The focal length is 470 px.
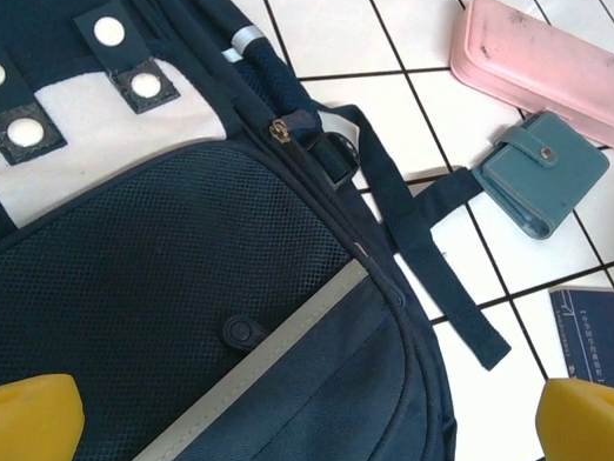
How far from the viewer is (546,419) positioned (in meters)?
0.092

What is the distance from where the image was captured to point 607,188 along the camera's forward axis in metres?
0.403

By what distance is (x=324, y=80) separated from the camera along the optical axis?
0.361 m

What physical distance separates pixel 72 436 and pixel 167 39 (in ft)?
0.706

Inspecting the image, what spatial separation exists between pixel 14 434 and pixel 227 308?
122mm

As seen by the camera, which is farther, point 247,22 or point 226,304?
point 247,22

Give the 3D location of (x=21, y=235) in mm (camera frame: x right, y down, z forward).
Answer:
(-115, 2, 185)

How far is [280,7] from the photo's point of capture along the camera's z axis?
14.91 inches

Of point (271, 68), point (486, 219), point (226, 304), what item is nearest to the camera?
point (226, 304)

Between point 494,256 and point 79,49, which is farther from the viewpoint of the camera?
point 494,256

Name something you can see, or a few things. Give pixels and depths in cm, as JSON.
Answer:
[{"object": "bag", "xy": [165, 298], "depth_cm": 19.0}]

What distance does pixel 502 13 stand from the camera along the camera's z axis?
410mm

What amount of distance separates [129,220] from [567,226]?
334 mm

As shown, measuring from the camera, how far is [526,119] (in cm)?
40.8

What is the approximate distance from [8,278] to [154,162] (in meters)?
0.075

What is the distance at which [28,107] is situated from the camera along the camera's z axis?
0.681 ft

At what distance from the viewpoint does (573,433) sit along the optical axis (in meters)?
0.083

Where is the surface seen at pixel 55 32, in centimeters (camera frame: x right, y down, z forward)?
(-12.7, -10.1, 23.3)
